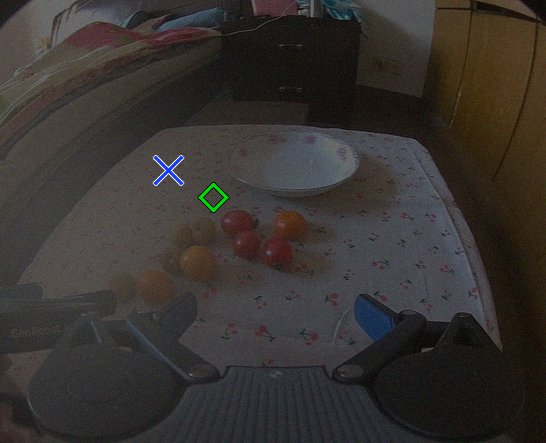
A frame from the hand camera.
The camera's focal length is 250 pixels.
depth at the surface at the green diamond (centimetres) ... 33.3
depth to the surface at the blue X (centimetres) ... 38.7
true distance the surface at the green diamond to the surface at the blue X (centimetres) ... 12.2
